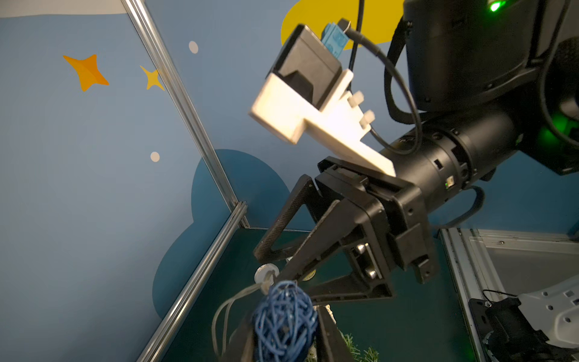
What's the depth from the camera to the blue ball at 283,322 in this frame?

3.3 inches

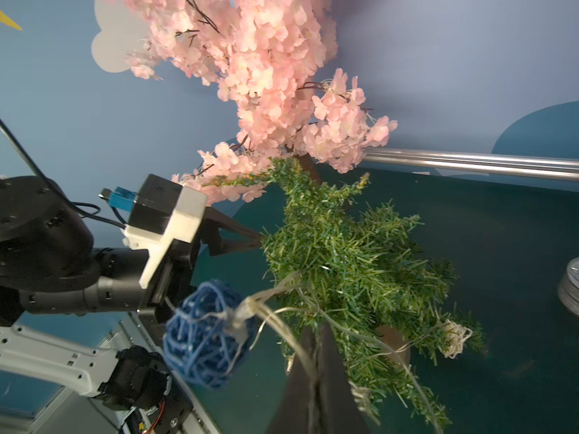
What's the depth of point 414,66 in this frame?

20.2 inches

